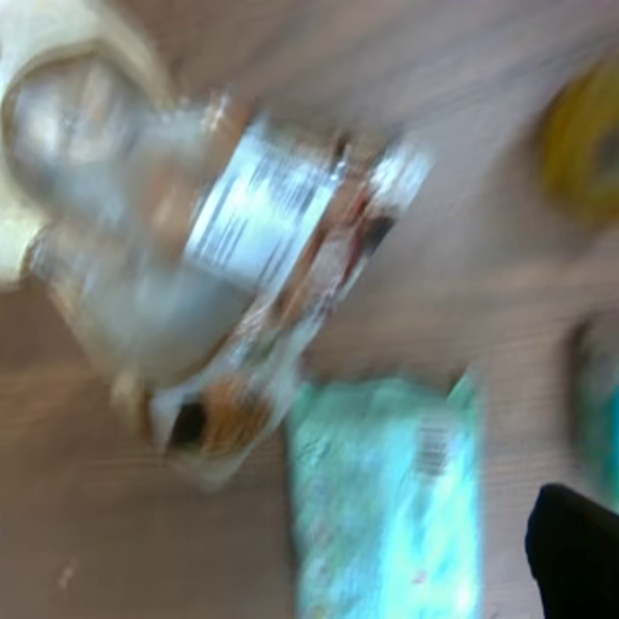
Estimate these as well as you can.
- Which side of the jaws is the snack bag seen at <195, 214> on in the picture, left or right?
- left
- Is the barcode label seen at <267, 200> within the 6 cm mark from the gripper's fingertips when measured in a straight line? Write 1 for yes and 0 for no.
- 0
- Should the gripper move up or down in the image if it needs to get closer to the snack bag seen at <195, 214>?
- up
